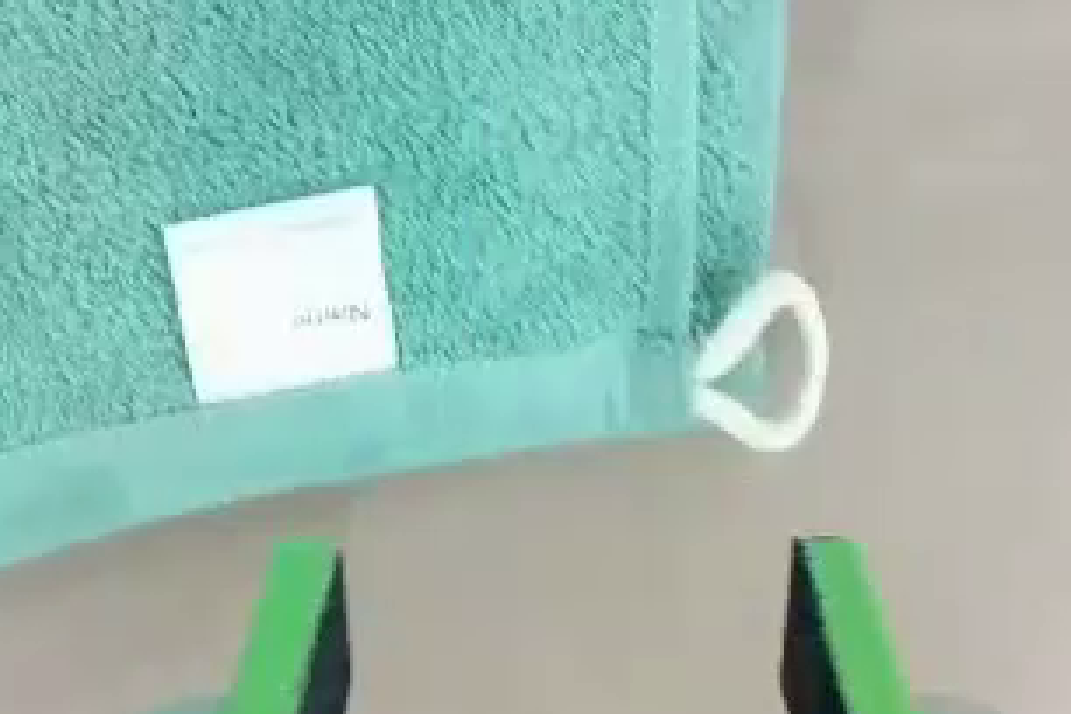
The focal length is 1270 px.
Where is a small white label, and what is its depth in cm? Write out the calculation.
Pixel: (281, 281)
Edge pixels: (179, 316), (382, 276)
Size in the image = √((382 − 179)² + (316 − 276)²) = 207 px
True size ≈ 3.3 cm
Depth = focal length × true size ÷ size in the image = 1270 × 3.3 ÷ 207 = 20.2 cm
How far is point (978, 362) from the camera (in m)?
0.242
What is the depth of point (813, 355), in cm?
22.4
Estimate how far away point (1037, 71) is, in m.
0.219
